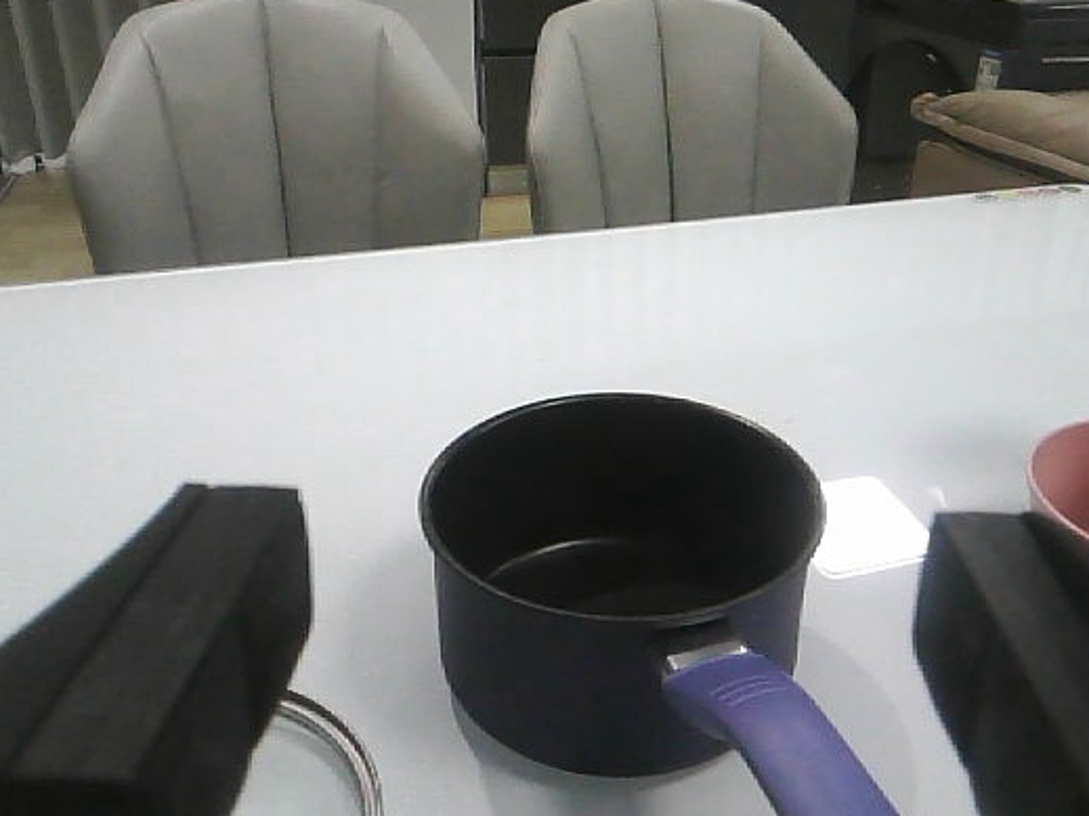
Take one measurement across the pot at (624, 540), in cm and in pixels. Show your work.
Real size ≈ 13.7 cm
Opposite edges: (472, 718), (797, 619)
Size in pixels = √((797 - 472)² + (718 - 619)²) = 340 px
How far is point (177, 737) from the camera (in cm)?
7.4
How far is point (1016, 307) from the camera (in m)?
0.859
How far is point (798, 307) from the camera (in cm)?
84.7
